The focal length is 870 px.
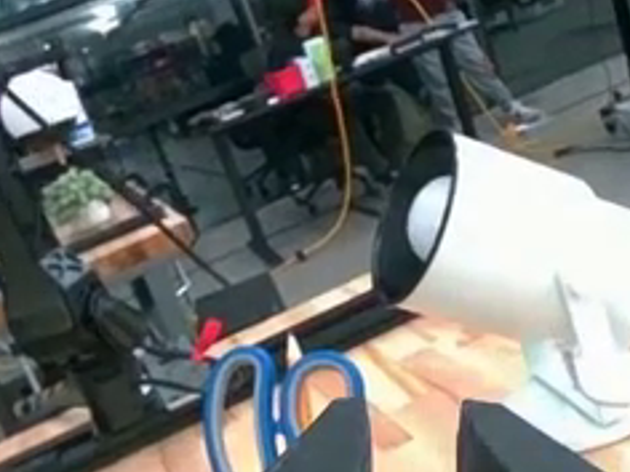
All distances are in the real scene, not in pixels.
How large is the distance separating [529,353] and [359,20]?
12.693 feet

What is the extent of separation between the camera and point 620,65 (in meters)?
4.84

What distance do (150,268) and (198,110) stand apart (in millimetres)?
2896

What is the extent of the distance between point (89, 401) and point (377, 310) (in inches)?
10.81

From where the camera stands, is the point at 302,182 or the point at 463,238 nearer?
the point at 463,238

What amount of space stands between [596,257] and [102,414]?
1.487 ft

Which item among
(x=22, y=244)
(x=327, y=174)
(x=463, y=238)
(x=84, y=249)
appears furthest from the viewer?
(x=327, y=174)

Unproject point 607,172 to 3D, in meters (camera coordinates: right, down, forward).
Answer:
(1.351, -0.293, 3.994)

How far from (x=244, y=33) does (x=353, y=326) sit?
4.01 meters

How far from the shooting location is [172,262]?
6.130 feet

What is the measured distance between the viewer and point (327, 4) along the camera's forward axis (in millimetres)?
4289

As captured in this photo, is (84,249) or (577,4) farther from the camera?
(577,4)

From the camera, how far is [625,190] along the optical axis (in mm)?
3657

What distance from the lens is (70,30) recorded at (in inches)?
179.86

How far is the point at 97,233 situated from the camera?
195.2 centimetres

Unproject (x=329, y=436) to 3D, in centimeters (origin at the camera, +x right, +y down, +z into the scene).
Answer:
(0.2, 2.1, 9.1)

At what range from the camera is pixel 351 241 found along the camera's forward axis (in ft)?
12.36

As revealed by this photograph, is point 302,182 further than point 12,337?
Yes

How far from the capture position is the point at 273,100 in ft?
13.30

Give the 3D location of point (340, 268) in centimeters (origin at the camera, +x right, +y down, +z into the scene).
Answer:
(10.4, 13.3, 350.6)

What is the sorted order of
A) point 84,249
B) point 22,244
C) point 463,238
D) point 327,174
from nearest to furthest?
point 463,238
point 22,244
point 84,249
point 327,174

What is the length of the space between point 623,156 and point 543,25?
1.02 meters

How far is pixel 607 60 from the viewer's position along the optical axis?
15.867 feet
